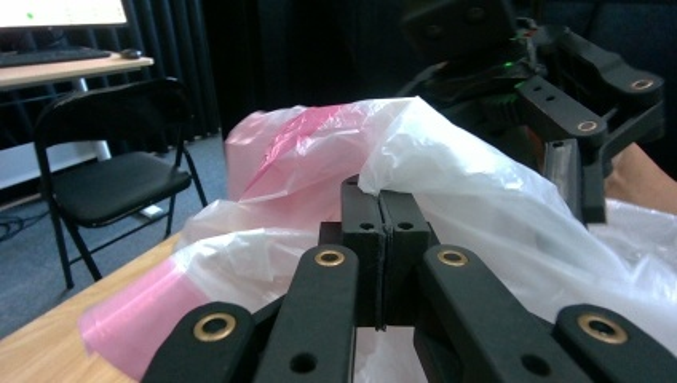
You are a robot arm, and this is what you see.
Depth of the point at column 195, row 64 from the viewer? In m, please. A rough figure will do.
2.50 meters
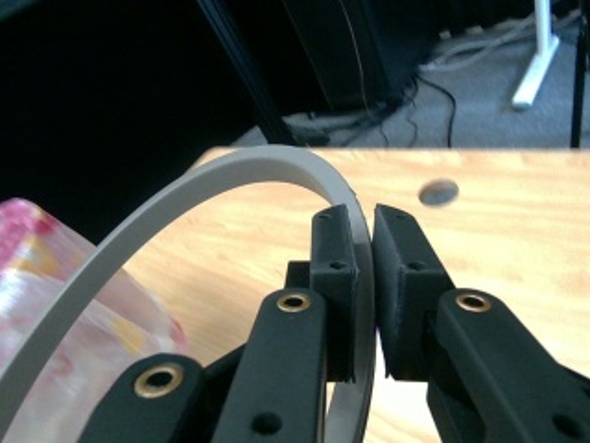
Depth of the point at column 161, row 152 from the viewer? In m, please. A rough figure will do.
1.59 meters
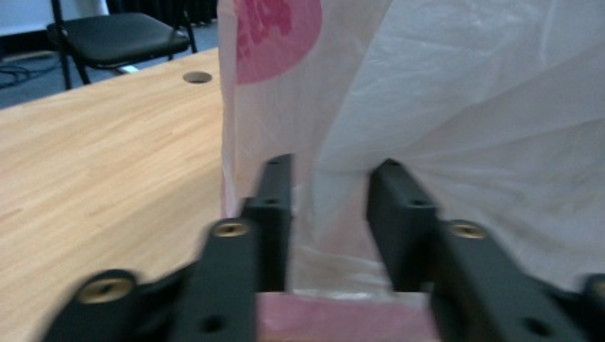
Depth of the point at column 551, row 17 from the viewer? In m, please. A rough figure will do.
0.09 meters
